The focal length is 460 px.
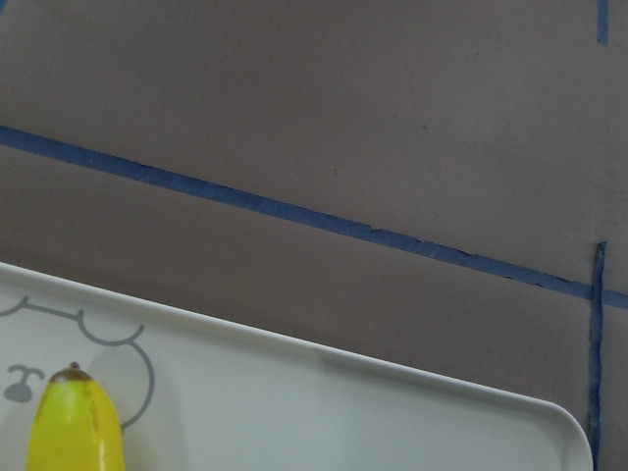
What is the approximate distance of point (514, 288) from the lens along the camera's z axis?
291 millimetres

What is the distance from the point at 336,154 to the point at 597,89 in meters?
0.226

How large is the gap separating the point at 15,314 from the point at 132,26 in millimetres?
170

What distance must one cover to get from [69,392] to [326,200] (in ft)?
0.529

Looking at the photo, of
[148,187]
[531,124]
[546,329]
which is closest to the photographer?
[148,187]

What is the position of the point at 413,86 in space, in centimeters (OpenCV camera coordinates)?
(6.6, -10.1, 30.6)

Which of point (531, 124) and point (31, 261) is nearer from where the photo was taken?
point (31, 261)

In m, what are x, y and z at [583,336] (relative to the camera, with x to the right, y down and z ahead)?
(0.175, 0.064, 0.297)

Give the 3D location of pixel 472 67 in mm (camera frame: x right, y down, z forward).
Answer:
(112, -121, 323)

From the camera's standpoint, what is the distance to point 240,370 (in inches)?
9.25

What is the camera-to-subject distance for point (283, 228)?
0.260m

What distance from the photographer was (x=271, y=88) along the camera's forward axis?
0.912 feet

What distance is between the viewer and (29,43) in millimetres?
246

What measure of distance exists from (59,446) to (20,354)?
55 mm

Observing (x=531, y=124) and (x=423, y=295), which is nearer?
(x=423, y=295)

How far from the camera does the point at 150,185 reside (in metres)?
0.246

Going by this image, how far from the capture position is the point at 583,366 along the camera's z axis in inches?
11.49

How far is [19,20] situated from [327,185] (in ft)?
0.632

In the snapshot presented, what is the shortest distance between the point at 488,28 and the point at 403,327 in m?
0.230

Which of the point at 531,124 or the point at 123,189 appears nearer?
the point at 123,189

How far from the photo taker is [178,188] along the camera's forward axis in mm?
250

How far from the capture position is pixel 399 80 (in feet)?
0.997

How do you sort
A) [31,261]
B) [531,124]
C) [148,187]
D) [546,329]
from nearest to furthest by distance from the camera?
[31,261], [148,187], [546,329], [531,124]
